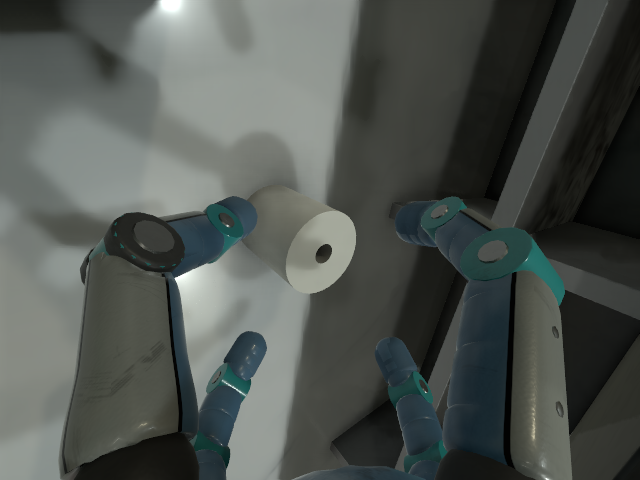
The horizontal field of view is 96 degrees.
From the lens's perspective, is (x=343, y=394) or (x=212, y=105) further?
(x=343, y=394)

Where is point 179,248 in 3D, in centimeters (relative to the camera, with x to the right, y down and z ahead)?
(-3.2, 0.2, 6.5)

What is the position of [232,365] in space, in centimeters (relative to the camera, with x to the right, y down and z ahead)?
(-3.8, 5.4, 12.6)

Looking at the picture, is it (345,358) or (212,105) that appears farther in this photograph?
(345,358)

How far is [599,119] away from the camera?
0.243 m

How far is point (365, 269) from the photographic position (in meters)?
0.296

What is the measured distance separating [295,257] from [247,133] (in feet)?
0.257

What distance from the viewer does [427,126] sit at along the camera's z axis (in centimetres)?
27.1

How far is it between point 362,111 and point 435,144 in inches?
4.44

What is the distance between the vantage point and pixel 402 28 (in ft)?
0.685

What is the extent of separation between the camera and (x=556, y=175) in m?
0.225

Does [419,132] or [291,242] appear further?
[419,132]

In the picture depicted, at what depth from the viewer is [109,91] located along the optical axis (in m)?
0.123

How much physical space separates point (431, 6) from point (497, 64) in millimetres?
136

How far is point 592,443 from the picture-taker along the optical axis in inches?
9.14

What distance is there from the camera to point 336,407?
1.224 ft

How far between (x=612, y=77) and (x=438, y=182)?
0.487ft

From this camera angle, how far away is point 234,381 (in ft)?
0.401

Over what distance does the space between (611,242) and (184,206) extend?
36.1cm

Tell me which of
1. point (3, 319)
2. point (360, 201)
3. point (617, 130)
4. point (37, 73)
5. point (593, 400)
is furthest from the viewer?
point (593, 400)

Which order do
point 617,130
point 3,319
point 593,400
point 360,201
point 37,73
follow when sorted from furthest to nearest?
point 593,400
point 617,130
point 360,201
point 3,319
point 37,73

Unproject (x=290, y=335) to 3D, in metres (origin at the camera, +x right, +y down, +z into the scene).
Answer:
(-0.026, 0.086, 0.260)

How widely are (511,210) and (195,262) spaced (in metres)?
0.215
